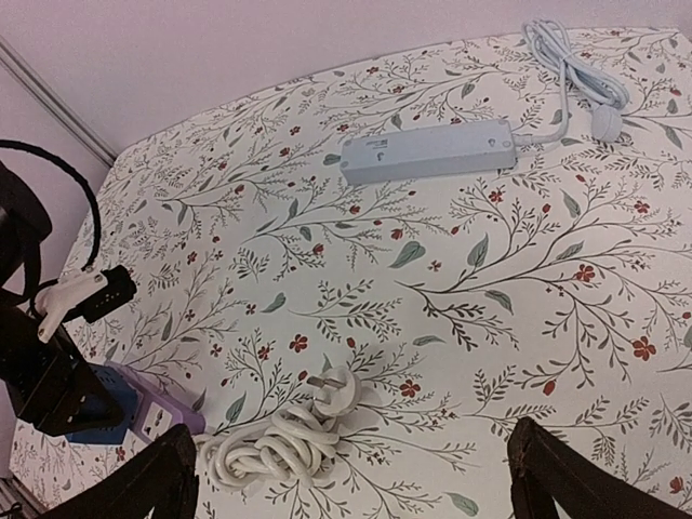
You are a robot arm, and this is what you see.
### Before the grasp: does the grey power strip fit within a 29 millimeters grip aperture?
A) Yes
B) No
B

